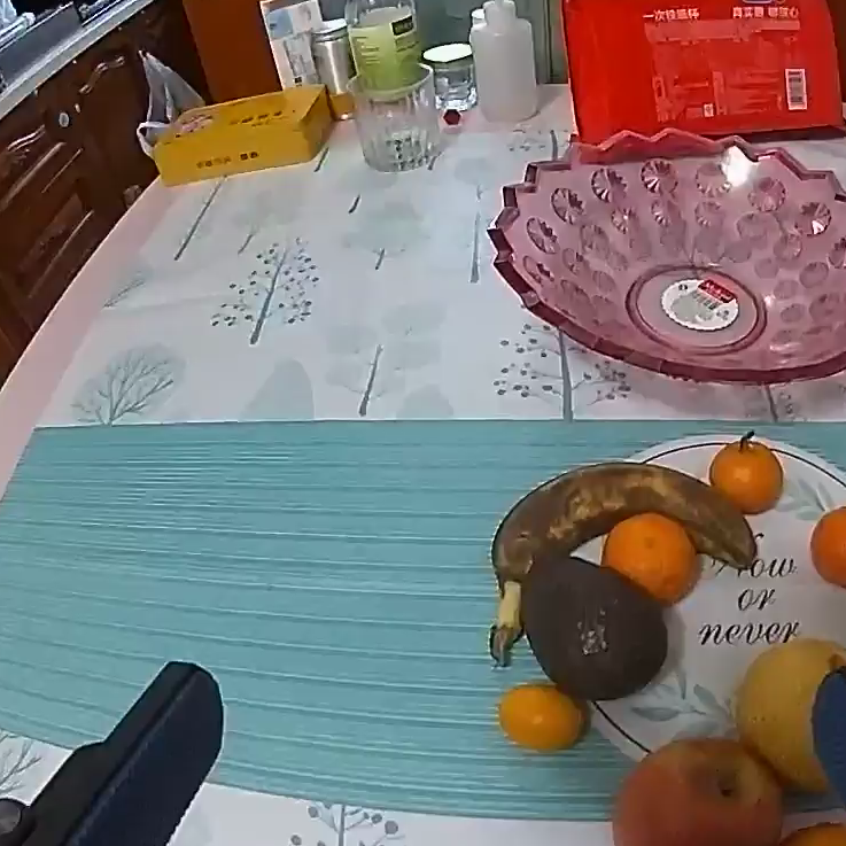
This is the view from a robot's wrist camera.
(1) Which direction, left or right, would you tug the white plate near column 732, row 616 to get it farther from the middle of the image?
Solution: right
(2) A puck slides from the dark avocado horizontally toward the left border of the image. Will it go over the image's central vertical line?
Solution: yes
(3) Which side should I shove the pink plate near column 682, row 254 from, right or left, so it slides out of the frame across the more distant side edge?
Solution: right
(4) Starting at the middle of the photo, does the path to the dark avocado head away from or towards the left border?
Solution: away from
(5) If you index the photo as a matrix with rows counted from the top, does the dark avocado sit in a later row than the red apple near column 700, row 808?
Solution: no
